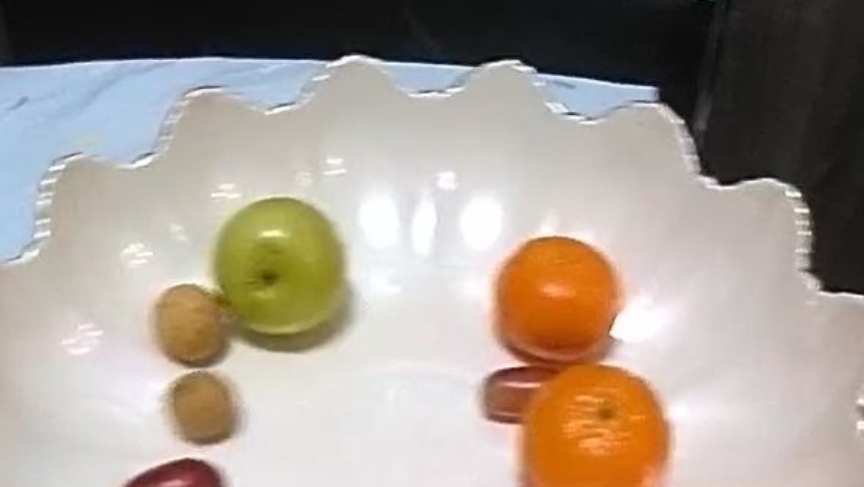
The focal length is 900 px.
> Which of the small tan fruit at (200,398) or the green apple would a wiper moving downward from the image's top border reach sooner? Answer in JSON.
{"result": "the green apple"}
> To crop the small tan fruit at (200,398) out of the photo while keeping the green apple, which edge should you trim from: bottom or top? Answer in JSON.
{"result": "bottom"}
